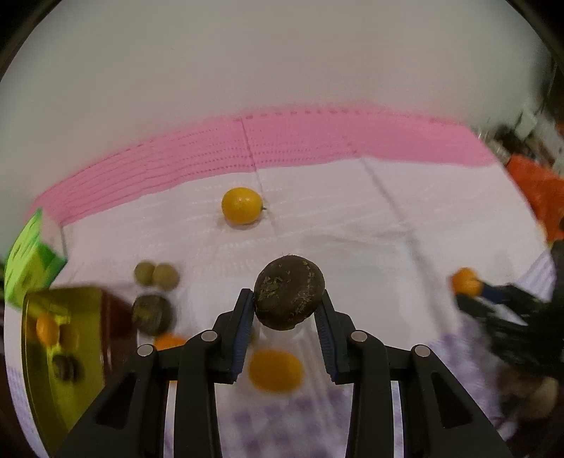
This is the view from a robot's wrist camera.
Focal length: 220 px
camera to the spot at x=262, y=154 longer than camera to the yellow-orange fruit at x=241, y=205? Reply YES or NO. YES
Estimate the camera's range to the dark brown round fruit at x=289, y=293. (in mm) Roughly is fine. Tell me briefly. Roughly 111 mm from the viewpoint.
Give the depth of the spot at x=110, y=325 relative to the camera. (in mm) Roughly is fine. Tell me briefly. Around 119 mm.
i need the depth for the orange fruit at x=276, y=371
(in mm) Roughly is fine. Tell me briefly. About 125 mm.
Who's closer to the camera, the spot at x=348, y=359 or the spot at x=118, y=238? Tell me briefly. The spot at x=348, y=359 is in front.
